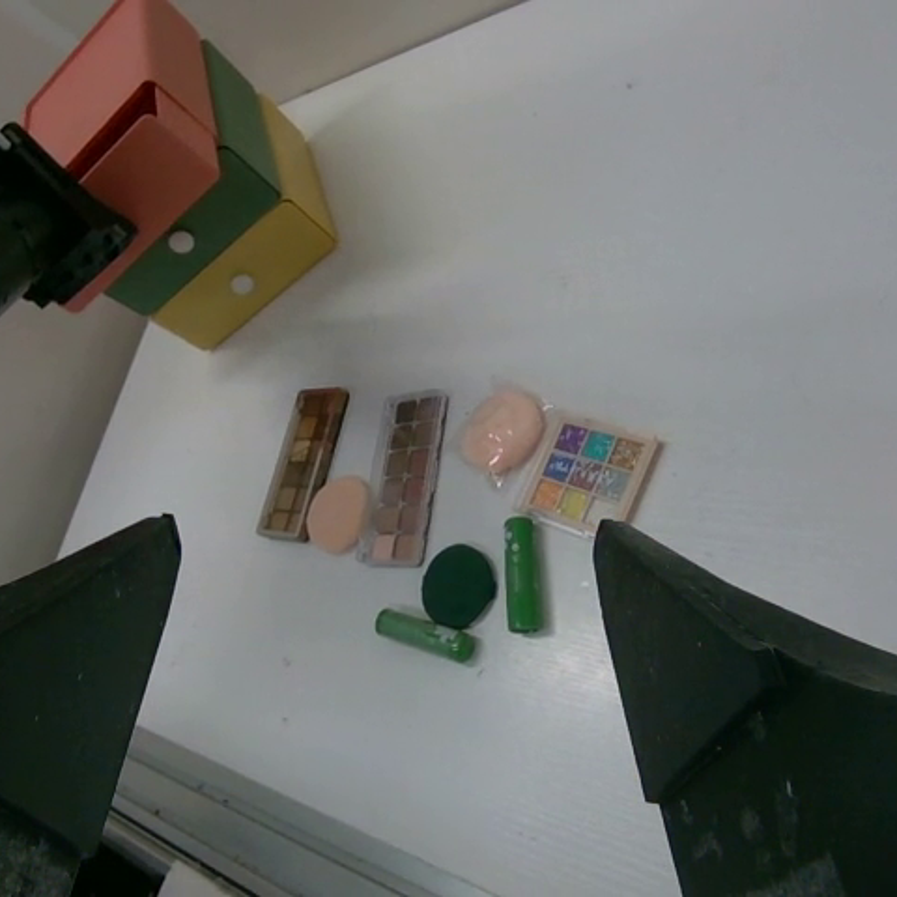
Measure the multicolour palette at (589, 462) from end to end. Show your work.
True size ≈ 6.7 cm
Endpoints: (567, 529), (602, 424)
Size in pixels = √((602 - 567)² + (529 - 424)²) = 111 px
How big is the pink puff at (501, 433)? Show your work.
True size ≈ 6.0 cm
Endpoints: (477, 470), (528, 393)
Size in pixels = √((528 - 477)² + (470 - 393)²) = 92 px
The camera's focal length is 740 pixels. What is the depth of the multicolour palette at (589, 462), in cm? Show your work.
Distance from the camera = focal length × true size / size in pixels = 740 × 6.7 / 111 = 44.7 cm
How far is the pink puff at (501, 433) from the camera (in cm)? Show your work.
Distance from the camera = focal length × true size / size in pixels = 740 × 6.0 / 92 = 48.3 cm
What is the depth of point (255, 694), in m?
0.54
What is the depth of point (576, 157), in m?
0.55
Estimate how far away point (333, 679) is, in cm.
50.1
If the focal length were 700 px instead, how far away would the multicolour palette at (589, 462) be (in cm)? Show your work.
Distance from the camera = focal length × true size / size in pixels = 700 × 6.7 / 111 = 42.3 cm
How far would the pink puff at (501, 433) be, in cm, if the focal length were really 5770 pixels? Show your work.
Distance from the camera = focal length × true size / size in pixels = 5770 × 6.0 / 92 = 376.3 cm
